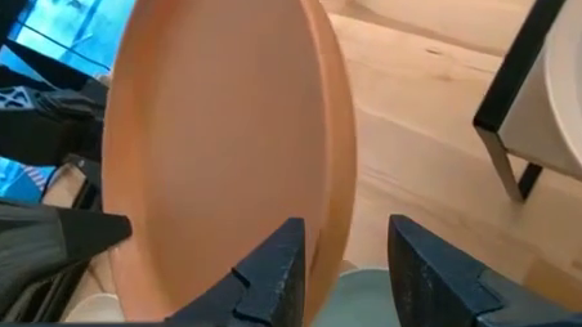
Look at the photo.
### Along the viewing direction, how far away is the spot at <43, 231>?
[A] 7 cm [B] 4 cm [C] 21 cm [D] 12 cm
[C] 21 cm

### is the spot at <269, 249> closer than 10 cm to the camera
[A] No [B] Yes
[B] Yes

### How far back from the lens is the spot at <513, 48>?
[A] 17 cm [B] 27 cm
[A] 17 cm

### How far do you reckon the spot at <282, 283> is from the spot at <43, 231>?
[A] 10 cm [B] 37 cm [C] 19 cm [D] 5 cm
[C] 19 cm

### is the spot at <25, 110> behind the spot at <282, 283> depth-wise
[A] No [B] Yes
[B] Yes

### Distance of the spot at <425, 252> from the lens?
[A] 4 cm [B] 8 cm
[B] 8 cm

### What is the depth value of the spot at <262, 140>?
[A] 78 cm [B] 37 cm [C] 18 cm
[C] 18 cm

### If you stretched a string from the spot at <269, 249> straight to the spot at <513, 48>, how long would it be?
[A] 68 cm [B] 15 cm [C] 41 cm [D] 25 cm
[B] 15 cm

